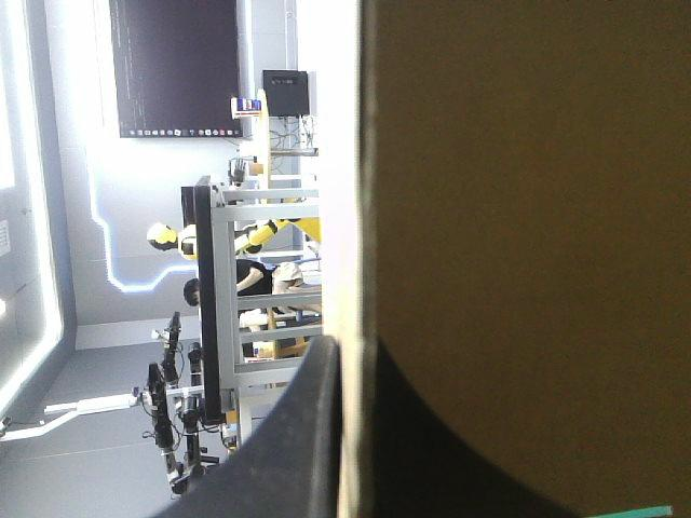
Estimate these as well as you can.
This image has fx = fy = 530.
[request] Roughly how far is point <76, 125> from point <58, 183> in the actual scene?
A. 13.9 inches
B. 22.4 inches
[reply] B
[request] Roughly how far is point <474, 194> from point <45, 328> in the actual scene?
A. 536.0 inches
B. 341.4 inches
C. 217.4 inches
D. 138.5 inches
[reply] C
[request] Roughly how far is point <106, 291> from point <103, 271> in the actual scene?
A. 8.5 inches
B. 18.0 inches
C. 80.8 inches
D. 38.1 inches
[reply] A
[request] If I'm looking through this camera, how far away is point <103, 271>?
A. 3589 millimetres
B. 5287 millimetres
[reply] B
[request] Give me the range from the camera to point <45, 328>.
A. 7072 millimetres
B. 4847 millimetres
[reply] B
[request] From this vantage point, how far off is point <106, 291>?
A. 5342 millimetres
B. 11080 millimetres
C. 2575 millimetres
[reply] A
